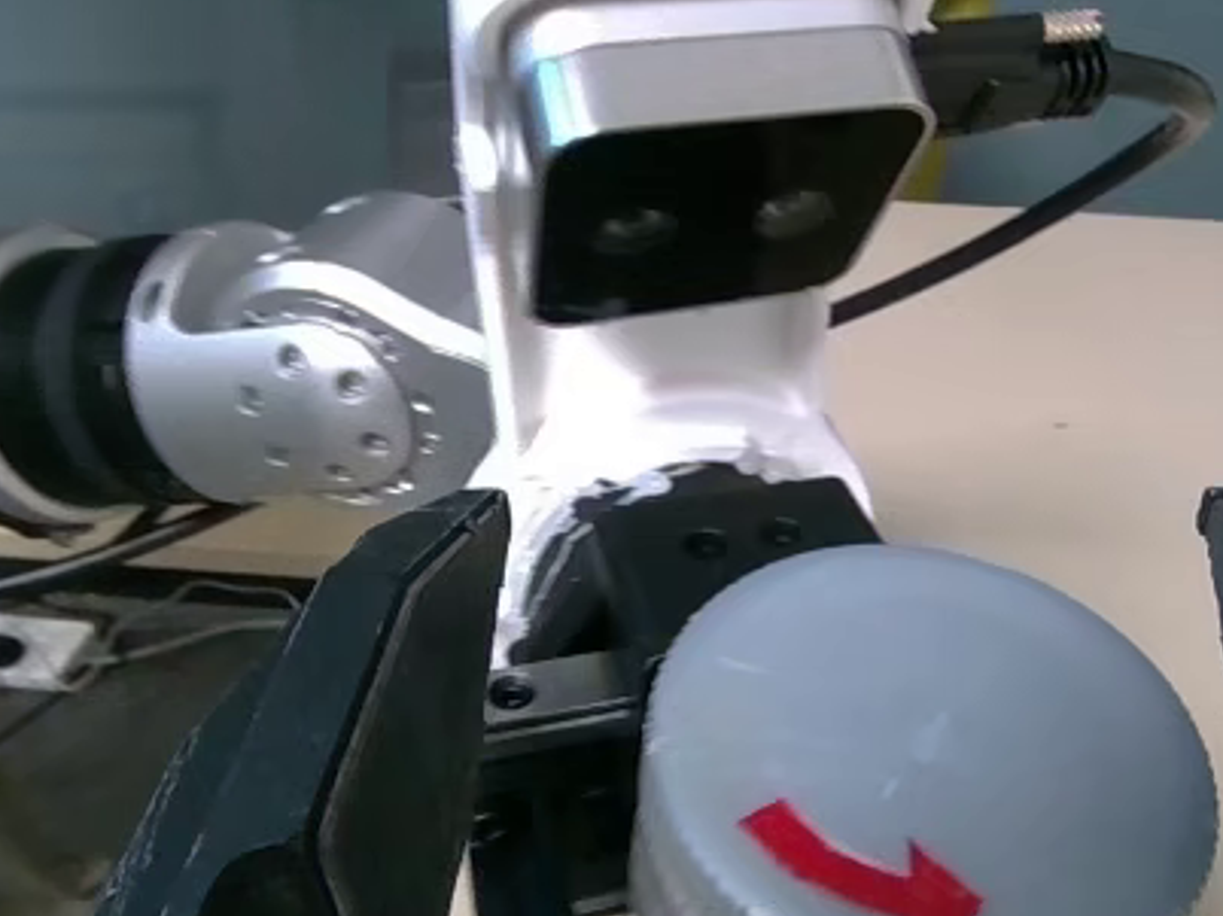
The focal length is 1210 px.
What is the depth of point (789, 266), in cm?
14.7
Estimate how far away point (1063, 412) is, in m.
0.486
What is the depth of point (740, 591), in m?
0.114
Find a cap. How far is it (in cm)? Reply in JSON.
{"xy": [926, 798], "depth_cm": 9.7}
